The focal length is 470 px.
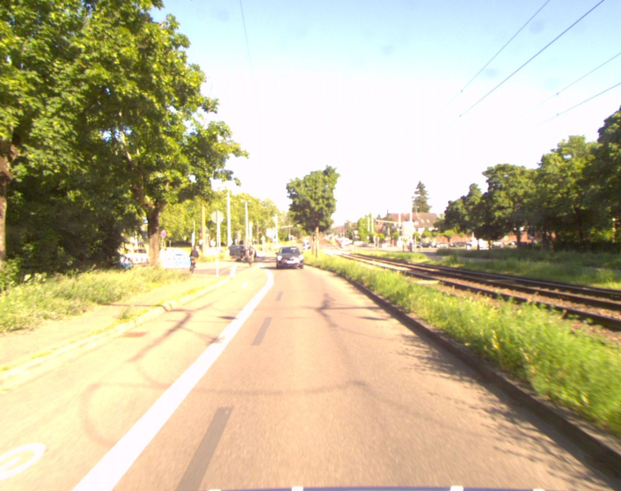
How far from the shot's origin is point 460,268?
2973cm

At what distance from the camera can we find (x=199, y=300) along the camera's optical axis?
600 inches

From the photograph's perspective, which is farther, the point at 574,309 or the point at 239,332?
the point at 574,309

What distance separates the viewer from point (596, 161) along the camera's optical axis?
38449 millimetres

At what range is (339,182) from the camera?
47689mm

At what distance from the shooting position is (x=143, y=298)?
47.4 ft

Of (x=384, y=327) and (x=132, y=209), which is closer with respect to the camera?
(x=384, y=327)

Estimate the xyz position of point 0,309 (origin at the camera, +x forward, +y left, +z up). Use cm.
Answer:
(936, 630, -129)

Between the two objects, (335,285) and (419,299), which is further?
(335,285)

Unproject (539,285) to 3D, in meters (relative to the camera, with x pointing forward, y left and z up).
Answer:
(19.40, -9.25, -1.62)

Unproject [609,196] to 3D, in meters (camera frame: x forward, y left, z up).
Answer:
(36.36, -22.47, 3.66)

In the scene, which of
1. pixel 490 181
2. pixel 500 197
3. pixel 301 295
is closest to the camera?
pixel 301 295

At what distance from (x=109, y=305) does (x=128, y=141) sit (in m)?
9.35

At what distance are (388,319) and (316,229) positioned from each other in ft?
145

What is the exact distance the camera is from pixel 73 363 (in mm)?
7101

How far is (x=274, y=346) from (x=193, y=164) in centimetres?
1414

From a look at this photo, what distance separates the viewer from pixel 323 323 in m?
10.3

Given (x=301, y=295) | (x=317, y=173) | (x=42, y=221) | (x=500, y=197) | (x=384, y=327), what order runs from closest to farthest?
(x=384, y=327) < (x=301, y=295) < (x=42, y=221) < (x=317, y=173) < (x=500, y=197)

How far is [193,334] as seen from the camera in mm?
9290

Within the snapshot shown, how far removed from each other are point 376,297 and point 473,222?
62.3 m

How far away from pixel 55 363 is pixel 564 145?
2024 inches

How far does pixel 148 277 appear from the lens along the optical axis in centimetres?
1884

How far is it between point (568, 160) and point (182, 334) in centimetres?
4620
